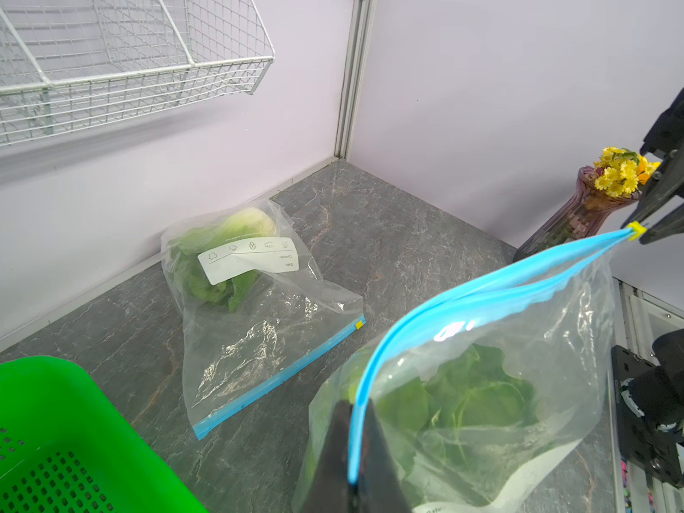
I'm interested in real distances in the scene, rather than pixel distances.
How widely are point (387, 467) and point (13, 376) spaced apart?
0.37m

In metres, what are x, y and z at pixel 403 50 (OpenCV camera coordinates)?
(0.148, -0.463, 0.683)

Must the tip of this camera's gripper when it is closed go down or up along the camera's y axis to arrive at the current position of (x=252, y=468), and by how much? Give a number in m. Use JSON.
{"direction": "down", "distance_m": 0.169}

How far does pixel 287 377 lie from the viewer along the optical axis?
39.0 cm

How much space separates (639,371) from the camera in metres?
0.47

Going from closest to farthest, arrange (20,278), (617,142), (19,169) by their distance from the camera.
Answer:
(19,169)
(20,278)
(617,142)

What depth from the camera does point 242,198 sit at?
0.65 m

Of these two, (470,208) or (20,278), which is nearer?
(20,278)

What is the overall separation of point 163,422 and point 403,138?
749mm

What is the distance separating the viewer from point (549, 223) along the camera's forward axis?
0.57 metres

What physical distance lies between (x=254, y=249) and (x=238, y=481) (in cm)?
25.4

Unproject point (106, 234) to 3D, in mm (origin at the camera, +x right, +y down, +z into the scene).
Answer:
(-362, -32, 451)

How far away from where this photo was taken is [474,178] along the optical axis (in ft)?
2.37

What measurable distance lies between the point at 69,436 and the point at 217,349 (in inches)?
6.23

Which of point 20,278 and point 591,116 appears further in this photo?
point 591,116

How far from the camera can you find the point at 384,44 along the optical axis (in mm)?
698

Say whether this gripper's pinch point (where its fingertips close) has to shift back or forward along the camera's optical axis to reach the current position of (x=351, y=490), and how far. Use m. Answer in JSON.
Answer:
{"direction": "back", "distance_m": 0.033}

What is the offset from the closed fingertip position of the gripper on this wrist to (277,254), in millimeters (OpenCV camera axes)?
(-96, -53, 331)

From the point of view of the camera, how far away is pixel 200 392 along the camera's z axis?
0.37 m

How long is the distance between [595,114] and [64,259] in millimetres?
941

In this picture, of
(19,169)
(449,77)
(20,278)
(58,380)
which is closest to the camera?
(58,380)

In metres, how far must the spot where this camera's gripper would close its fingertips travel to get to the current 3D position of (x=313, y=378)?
0.33

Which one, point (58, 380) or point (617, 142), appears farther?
point (617, 142)

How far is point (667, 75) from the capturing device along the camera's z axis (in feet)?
1.56

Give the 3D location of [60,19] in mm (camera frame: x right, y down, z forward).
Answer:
(-298, -235, 309)

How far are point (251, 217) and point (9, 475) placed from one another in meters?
0.36

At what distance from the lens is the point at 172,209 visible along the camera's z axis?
524 millimetres
